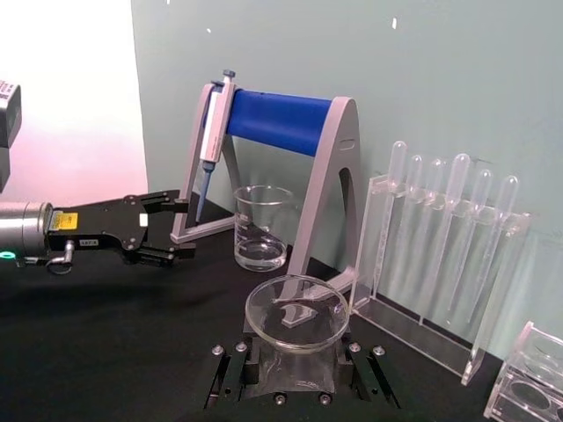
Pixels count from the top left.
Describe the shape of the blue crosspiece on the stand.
A wide, flat bar
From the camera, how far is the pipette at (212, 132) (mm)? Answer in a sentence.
The distance between the camera and the pipette at (212, 132) comes out to 513 mm.
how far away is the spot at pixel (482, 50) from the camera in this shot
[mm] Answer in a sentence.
The distance between the camera and the spot at pixel (482, 50) comes out to 345 mm.
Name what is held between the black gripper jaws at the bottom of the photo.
A clear glass beaker
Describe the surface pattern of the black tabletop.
Plain, with no pattern
